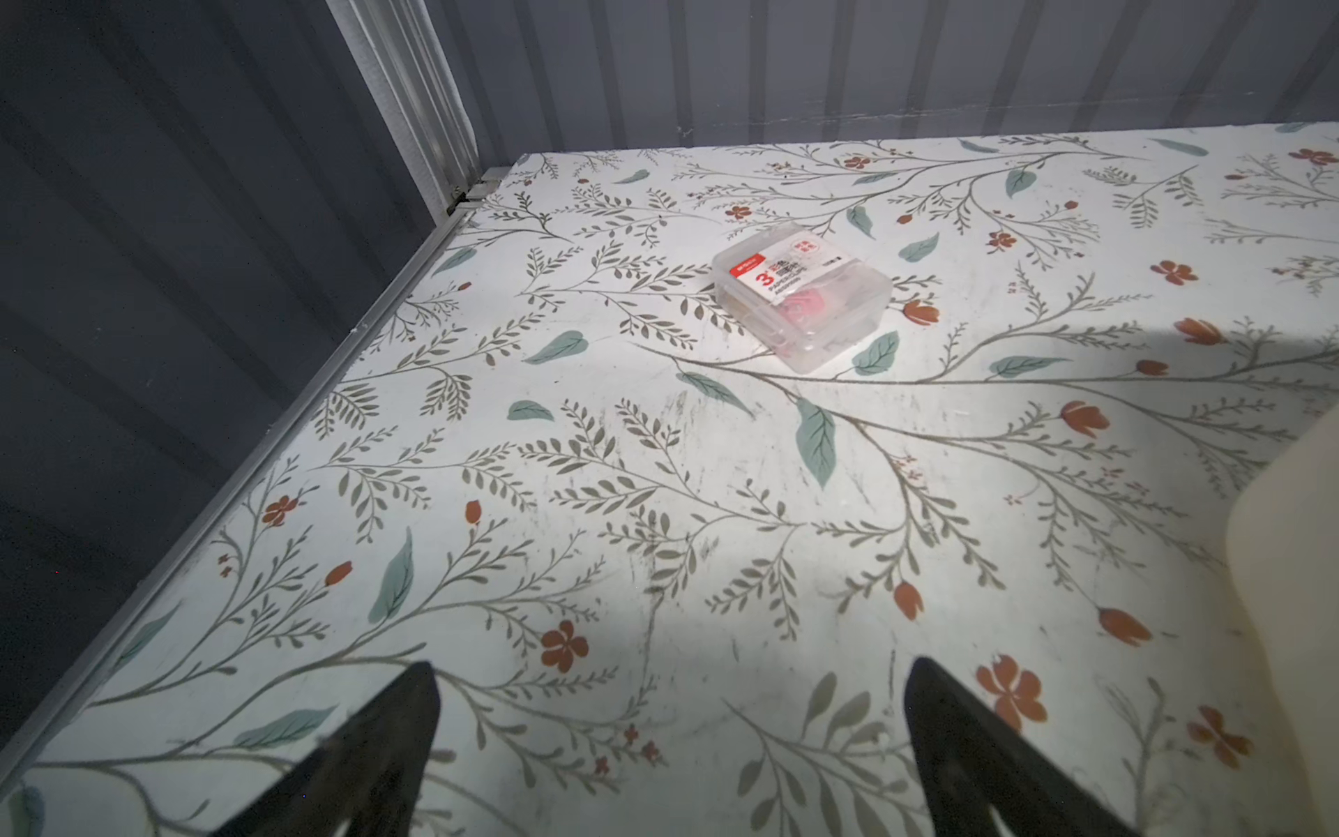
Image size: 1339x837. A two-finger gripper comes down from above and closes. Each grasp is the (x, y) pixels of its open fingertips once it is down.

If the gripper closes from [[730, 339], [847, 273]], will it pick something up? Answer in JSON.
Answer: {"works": true}

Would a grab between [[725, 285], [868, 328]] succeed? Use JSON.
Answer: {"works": false, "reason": "too_narrow"}

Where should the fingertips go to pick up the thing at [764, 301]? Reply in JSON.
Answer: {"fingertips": [[702, 293], [895, 328]]}

